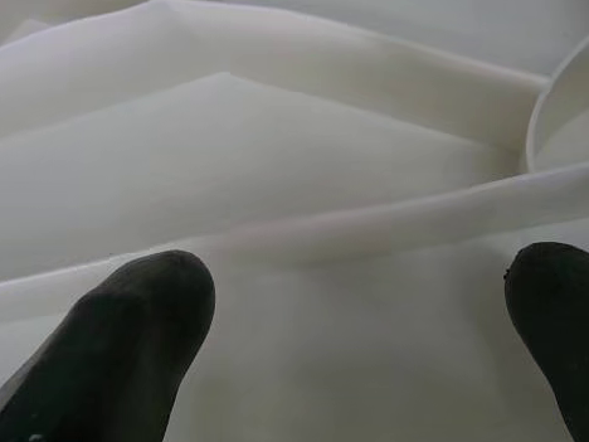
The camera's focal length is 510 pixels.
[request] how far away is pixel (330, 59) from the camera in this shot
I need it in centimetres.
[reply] 13.2 cm.
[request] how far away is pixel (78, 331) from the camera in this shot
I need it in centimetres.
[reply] 6.8 cm.
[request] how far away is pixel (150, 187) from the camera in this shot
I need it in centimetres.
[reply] 14.8 cm.
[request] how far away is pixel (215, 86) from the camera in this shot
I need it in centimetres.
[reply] 15.2 cm.
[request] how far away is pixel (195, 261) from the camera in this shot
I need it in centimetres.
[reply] 9.7 cm.
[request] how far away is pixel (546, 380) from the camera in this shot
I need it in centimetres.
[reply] 9.5 cm.
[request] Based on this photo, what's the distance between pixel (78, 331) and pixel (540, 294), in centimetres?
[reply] 7.3 cm.
